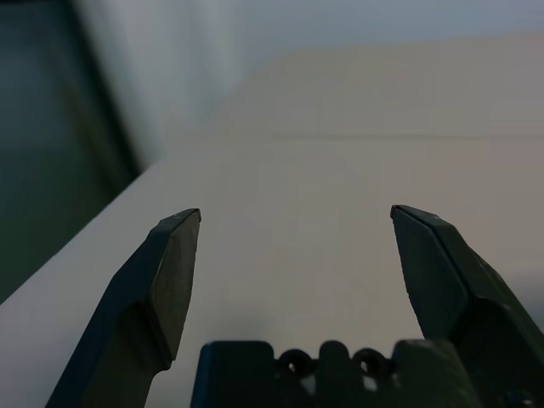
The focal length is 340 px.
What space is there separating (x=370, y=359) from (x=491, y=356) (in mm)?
30

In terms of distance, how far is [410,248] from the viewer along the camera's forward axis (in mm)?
103

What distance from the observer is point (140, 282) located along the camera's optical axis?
7.9 centimetres

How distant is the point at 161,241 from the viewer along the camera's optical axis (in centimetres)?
9.2

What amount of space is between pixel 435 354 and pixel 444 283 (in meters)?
0.028

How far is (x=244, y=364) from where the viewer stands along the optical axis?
57mm

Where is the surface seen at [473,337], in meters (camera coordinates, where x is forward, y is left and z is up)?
(0.075, -0.045, -0.030)

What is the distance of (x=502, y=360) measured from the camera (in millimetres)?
67

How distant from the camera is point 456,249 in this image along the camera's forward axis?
3.31 inches

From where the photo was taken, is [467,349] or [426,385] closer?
[426,385]

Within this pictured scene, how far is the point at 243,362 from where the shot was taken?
2.24 inches

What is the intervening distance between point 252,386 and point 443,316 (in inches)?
2.10

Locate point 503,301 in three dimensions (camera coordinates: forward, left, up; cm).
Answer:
(6.9, -4.8, -2.0)

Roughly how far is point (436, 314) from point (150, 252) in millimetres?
76

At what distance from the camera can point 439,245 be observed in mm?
87

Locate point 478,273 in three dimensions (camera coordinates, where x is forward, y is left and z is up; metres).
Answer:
(0.077, -0.047, -0.016)

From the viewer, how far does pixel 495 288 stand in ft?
0.237

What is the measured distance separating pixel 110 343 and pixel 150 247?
2.8cm

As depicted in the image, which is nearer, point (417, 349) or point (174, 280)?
point (417, 349)

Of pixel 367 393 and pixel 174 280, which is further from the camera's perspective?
pixel 174 280
